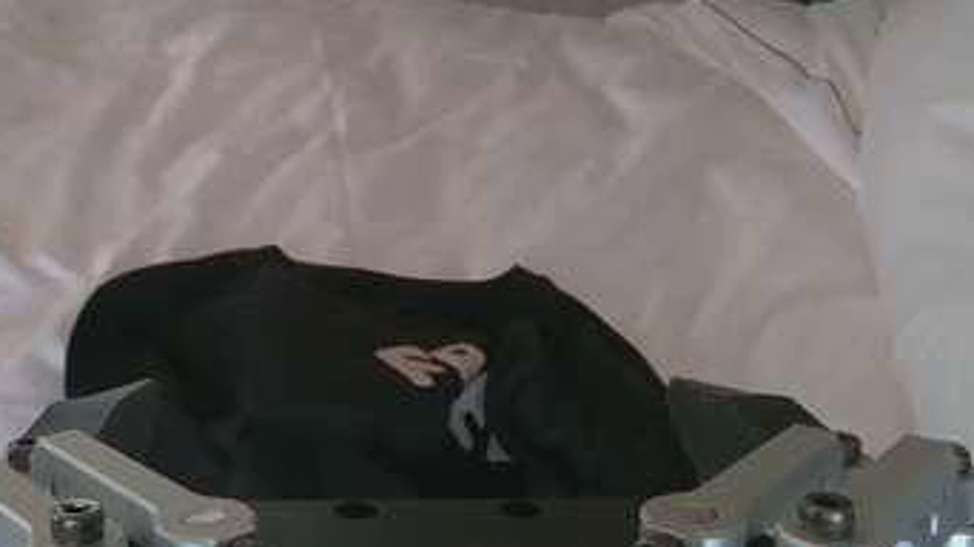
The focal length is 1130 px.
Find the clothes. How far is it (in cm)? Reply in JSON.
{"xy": [351, 371], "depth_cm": 59.4}
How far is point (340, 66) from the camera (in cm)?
135.9
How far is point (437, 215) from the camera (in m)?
0.951
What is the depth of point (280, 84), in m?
1.262
